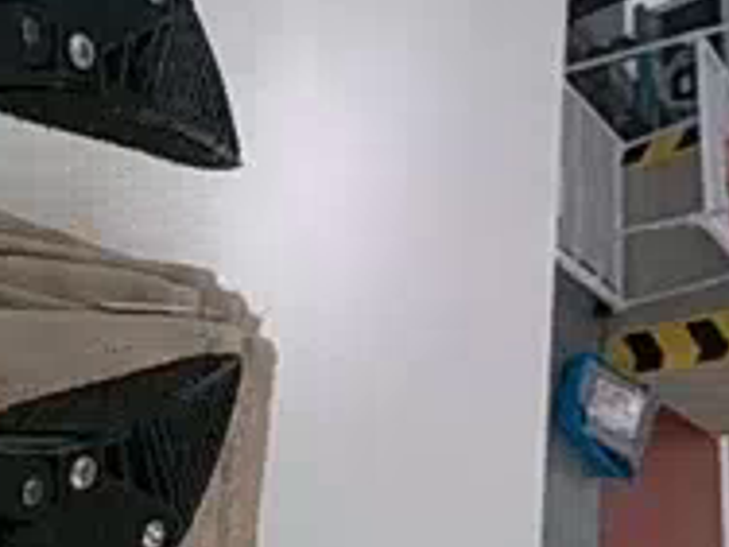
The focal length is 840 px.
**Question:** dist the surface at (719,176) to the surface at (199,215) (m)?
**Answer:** around 1.77 metres

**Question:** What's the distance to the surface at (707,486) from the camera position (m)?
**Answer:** around 2.64 metres

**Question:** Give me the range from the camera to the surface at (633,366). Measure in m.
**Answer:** around 2.22 metres

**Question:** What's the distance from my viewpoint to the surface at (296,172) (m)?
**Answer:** around 0.39 metres

